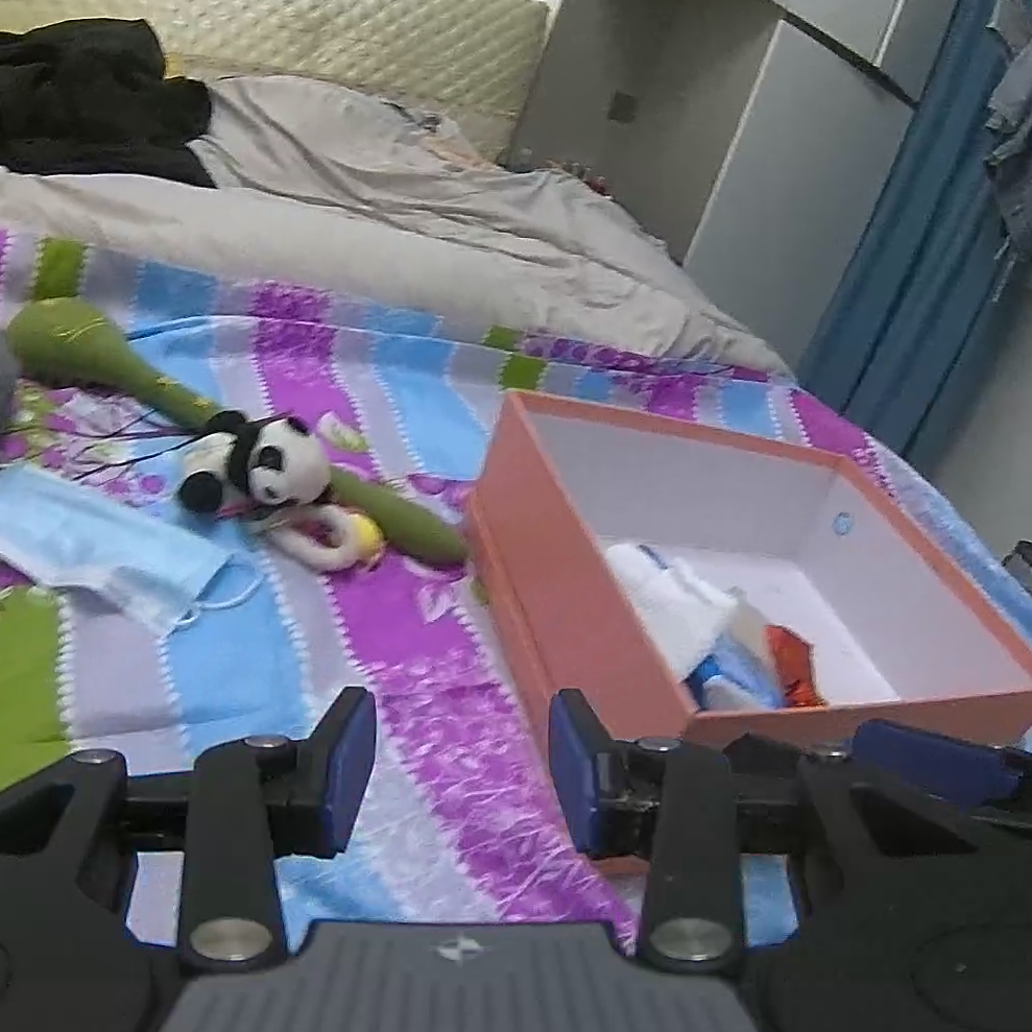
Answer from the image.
(1) Would a 0.033 m slot accommodate the black-and-white panda plush seen at (270,466) widthwise?
A) Yes B) No
Solution: B) No
(2) How far back from the lens is the pink box seen at (792,527)?
A) 0.318 m B) 0.672 m
Solution: B) 0.672 m
(3) Which sits in front relative to the camera, the long green plush seen at (62,339) or the black-and-white panda plush seen at (270,466)?
A) the long green plush B) the black-and-white panda plush
Solution: B) the black-and-white panda plush
